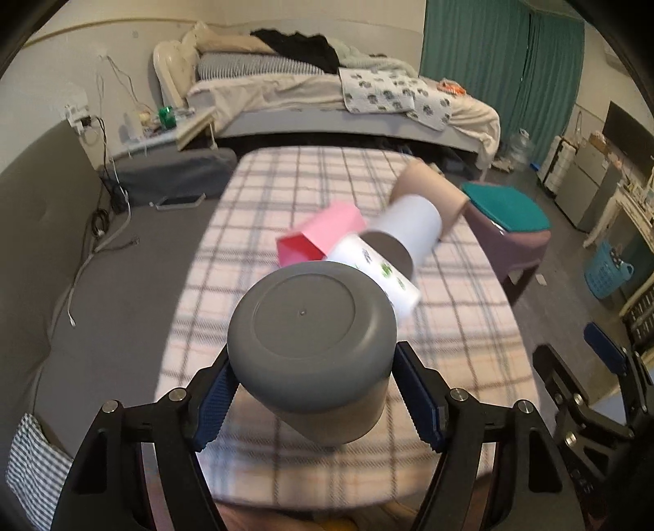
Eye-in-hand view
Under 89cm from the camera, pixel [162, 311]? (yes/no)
Yes.
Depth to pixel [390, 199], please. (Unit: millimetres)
Estimated at 309mm.
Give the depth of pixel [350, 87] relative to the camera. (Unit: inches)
Approximately 41.6in.
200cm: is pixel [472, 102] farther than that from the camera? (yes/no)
No.
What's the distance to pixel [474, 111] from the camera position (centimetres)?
Around 106.1cm.
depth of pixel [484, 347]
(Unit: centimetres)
Close to 21.7cm.
